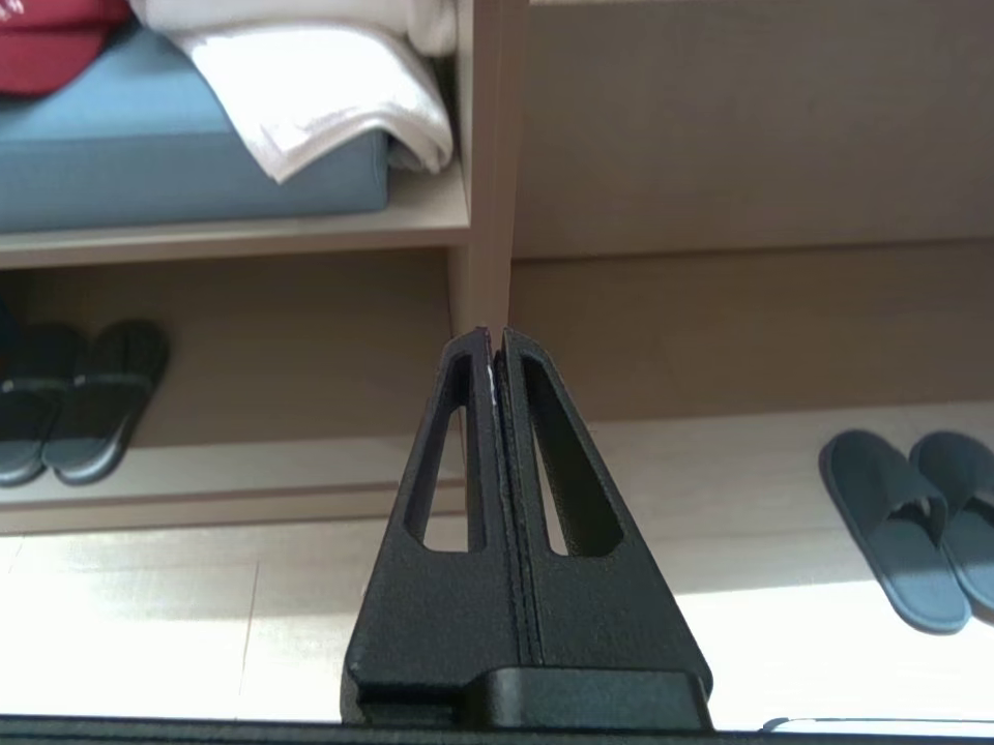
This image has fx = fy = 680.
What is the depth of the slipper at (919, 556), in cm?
78.9
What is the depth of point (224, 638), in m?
0.757
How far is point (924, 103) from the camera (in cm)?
104.3
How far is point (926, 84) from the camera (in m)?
1.020
